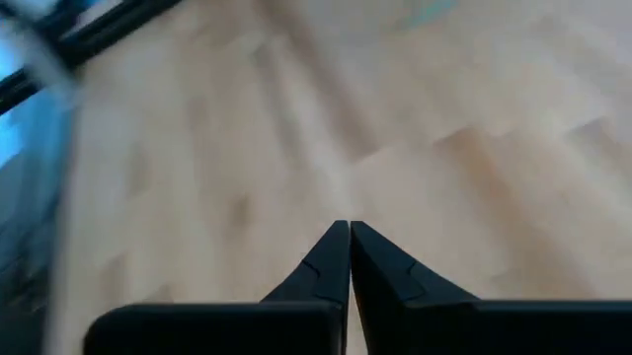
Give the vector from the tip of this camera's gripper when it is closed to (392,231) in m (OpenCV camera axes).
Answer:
(0.047, 0.024, 0.156)

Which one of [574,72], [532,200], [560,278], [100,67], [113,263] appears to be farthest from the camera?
[100,67]

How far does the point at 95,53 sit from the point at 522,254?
0.71 meters

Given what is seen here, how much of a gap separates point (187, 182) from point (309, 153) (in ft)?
0.49

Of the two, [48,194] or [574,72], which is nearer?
[574,72]

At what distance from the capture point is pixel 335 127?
0.33 metres

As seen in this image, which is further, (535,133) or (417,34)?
(417,34)

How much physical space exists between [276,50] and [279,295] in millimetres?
394

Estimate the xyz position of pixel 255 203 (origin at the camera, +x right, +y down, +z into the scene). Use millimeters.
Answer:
(-67, 24, 322)

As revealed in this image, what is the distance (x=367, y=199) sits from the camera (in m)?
0.28

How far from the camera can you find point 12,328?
0.36m

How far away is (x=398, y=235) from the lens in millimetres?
262

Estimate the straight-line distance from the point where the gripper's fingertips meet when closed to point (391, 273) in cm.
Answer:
4.1

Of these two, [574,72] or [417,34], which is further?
[417,34]

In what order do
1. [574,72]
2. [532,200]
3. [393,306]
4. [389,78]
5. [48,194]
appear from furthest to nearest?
[48,194]
[389,78]
[574,72]
[532,200]
[393,306]

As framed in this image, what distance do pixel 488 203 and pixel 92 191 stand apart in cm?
46.5

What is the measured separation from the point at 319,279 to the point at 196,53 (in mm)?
482

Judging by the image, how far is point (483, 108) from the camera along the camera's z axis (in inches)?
11.04

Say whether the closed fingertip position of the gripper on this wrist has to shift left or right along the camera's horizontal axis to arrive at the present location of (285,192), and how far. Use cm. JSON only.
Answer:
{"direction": "left", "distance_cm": 4.6}

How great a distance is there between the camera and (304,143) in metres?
0.33

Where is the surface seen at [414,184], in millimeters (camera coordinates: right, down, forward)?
(79, 5, 275)

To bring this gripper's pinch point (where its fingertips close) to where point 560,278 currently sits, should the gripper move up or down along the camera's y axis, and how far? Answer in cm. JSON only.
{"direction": "down", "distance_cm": 4.8}

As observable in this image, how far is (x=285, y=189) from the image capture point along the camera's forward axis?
316 millimetres

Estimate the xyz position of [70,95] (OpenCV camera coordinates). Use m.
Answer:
(-0.417, -0.140, 0.525)

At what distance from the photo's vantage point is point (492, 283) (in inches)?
8.90

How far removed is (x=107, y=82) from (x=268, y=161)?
373mm

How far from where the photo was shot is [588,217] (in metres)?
0.22
